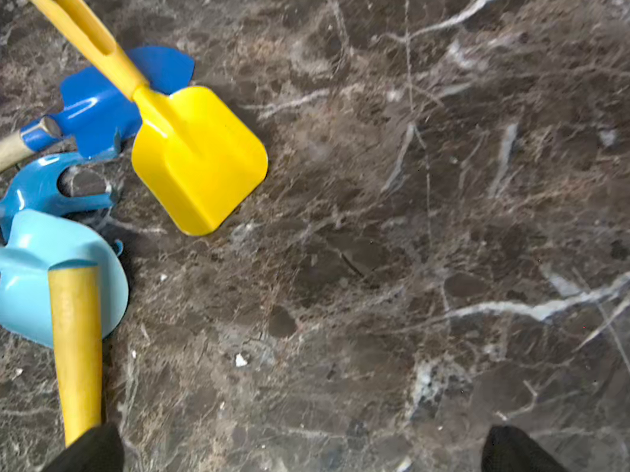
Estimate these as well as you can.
- If the photo were rotated 180 degrees, which side of the yellow spade at column 198, row 154 would the light blue scoop at column 48, row 241 be on, right or left?
- right
- To drag the light blue scoop at column 48, row 241 away from the yellow spade at column 198, row 154, should I pull it rightward in the picture?
- no
